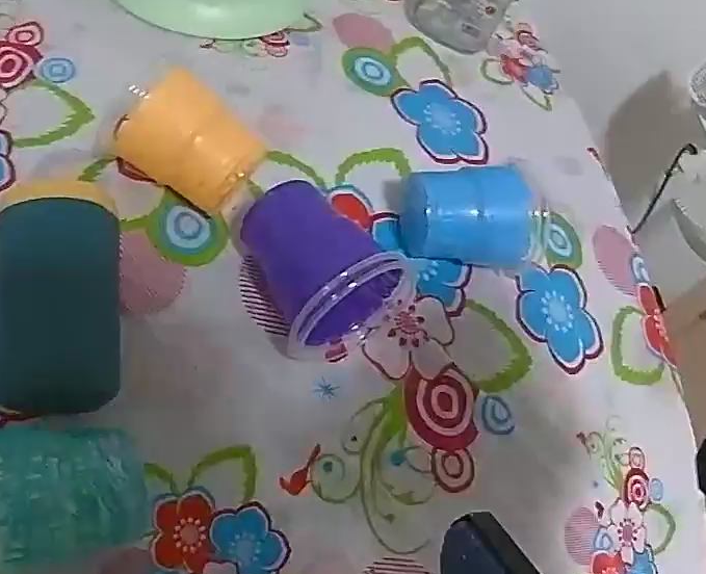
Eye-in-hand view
distance from camera to point <245, 85>?
Approx. 445 mm

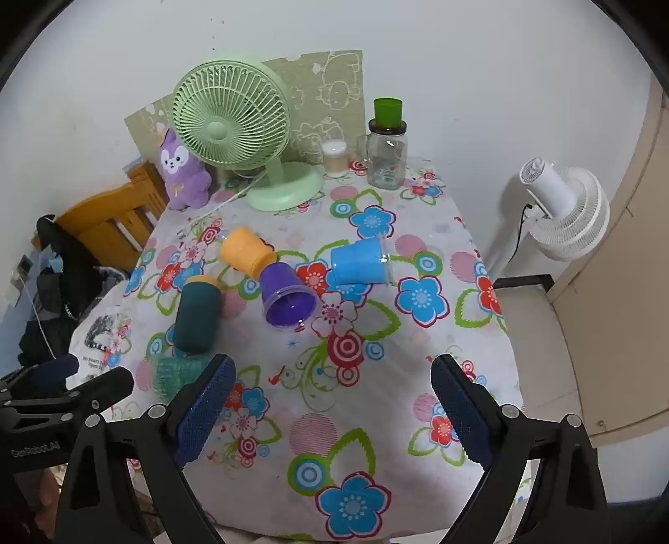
distance from camera to point <250, 99>?
Approx. 270 mm

